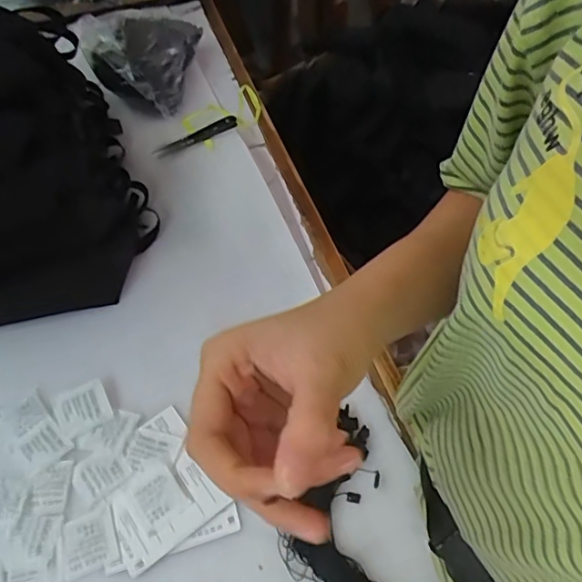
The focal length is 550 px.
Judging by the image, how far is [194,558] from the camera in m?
0.39

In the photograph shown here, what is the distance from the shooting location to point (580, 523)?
214mm

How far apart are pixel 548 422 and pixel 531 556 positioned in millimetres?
68

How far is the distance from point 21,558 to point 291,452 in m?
0.31

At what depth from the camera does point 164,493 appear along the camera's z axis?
416 millimetres

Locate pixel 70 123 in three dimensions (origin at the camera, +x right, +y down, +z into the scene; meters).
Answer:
(-0.186, -0.141, 0.483)

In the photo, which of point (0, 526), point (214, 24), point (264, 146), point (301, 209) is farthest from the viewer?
point (214, 24)

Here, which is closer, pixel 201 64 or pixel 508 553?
pixel 508 553

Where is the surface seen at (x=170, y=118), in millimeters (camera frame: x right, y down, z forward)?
(-140, -201, 663)

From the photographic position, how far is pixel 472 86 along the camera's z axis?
3.263 feet

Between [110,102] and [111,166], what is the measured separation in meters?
0.09

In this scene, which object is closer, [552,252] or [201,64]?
[552,252]

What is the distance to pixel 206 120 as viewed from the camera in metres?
0.65

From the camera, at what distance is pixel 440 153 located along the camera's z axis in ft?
3.27

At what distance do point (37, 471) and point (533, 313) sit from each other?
15.28 inches

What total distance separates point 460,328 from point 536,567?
117 mm

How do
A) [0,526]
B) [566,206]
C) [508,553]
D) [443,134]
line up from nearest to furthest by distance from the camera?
[566,206] → [508,553] → [0,526] → [443,134]

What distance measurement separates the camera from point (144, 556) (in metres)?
0.40

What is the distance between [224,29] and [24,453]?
65.1cm

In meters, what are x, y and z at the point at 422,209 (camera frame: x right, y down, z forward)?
(0.237, -0.146, 0.987)

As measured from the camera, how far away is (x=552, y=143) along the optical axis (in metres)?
0.22

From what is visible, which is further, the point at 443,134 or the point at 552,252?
the point at 443,134

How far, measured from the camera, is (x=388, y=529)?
0.39 m
